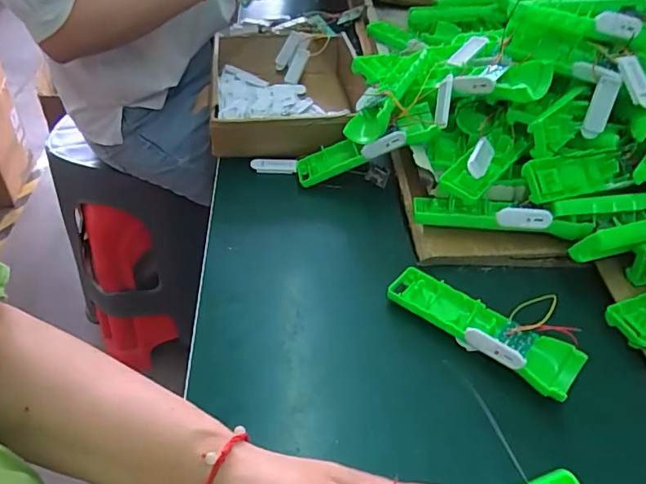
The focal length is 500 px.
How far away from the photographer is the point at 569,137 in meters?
0.543

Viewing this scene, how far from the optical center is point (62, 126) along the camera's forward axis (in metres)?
0.962

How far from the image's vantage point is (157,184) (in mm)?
875

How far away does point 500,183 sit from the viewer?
21.39 inches

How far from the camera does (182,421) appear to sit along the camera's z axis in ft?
0.832

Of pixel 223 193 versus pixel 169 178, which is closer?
pixel 223 193

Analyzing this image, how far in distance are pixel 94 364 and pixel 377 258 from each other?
1.019 feet

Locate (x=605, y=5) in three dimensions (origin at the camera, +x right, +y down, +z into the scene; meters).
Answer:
(0.303, -0.255, 0.578)

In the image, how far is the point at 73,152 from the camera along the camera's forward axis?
938mm

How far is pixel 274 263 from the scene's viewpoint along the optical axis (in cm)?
49.4

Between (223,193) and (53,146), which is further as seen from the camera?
(53,146)

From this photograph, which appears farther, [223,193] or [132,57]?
[132,57]

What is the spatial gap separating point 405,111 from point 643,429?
1.229ft

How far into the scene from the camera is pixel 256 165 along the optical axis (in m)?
0.618

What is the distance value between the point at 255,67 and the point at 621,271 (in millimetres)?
561

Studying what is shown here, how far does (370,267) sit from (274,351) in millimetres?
142

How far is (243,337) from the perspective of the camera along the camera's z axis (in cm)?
43.4

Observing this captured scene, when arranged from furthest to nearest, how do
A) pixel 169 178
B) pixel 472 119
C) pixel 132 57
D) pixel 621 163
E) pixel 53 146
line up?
pixel 53 146 > pixel 169 178 > pixel 132 57 > pixel 472 119 > pixel 621 163

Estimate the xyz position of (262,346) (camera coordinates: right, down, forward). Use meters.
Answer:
(-0.054, 0.093, 0.430)

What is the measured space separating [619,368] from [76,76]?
780mm

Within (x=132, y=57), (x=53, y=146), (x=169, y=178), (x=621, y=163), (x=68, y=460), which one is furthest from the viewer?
(x=53, y=146)

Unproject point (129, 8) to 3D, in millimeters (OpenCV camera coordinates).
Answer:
(-267, -320, 671)

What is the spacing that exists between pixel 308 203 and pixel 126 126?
42.3cm
